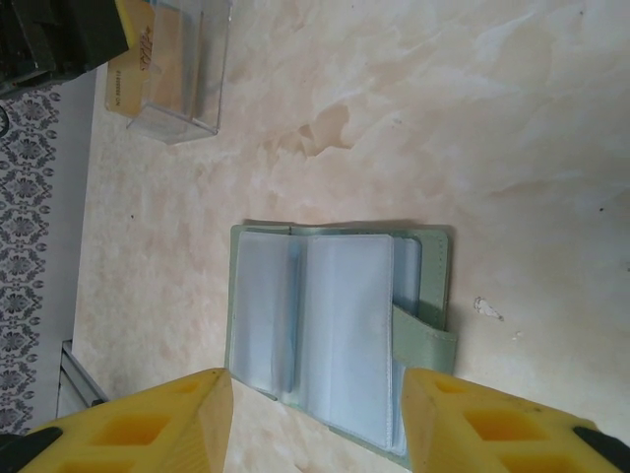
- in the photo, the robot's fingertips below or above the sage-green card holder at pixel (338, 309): below
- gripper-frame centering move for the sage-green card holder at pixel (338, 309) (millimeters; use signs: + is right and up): (+11, -41)
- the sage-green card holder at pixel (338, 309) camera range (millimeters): 191
